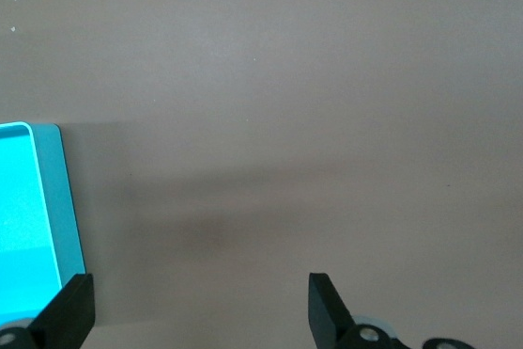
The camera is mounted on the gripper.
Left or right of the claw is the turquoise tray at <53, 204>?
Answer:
left
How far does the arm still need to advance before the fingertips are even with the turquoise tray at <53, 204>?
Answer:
33.1 cm
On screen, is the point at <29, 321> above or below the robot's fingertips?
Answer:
below
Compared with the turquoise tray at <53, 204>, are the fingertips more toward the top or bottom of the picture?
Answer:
bottom
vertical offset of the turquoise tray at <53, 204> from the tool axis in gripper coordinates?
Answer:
5.4 cm down
